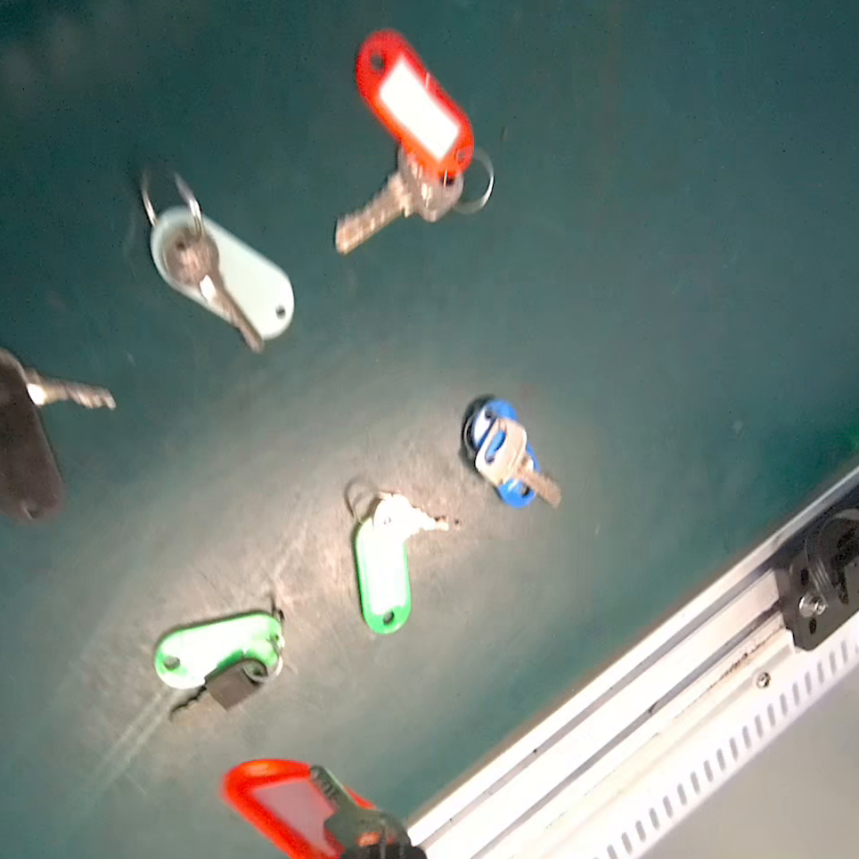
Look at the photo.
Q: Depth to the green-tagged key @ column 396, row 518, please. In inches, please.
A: Approx. 9.7 inches.
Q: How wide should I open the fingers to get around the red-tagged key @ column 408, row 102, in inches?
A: Approx. 0.9 inches.
